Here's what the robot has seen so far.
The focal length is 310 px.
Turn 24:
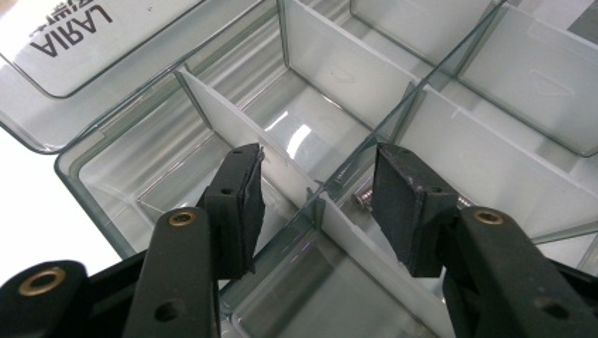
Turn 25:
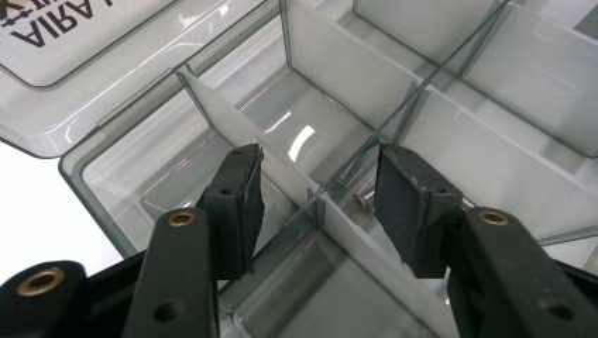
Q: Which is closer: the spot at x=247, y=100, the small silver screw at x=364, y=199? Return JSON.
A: {"estimate": "small silver screw at x=364, y=199"}
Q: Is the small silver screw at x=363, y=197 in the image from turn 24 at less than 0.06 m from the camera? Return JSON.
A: {"estimate": false}
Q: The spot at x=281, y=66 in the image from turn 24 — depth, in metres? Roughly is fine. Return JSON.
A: {"estimate_m": 0.15}
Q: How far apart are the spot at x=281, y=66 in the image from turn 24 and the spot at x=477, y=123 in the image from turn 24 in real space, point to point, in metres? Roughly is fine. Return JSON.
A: {"estimate_m": 0.09}
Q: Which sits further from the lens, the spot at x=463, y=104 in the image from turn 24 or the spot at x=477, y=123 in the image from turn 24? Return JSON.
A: {"estimate": "spot at x=463, y=104 in the image from turn 24"}
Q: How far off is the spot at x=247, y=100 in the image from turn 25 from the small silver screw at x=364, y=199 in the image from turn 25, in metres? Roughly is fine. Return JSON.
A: {"estimate_m": 0.07}
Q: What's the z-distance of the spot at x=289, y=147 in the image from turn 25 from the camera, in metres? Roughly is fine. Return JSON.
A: {"estimate_m": 0.13}
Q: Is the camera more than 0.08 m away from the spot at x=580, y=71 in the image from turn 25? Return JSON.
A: {"estimate": true}
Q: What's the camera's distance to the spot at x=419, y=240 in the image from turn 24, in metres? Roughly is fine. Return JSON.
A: {"estimate_m": 0.07}
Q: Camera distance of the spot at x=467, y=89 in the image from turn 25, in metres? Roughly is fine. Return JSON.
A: {"estimate_m": 0.14}
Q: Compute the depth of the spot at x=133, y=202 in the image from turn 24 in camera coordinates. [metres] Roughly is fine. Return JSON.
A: {"estimate_m": 0.13}
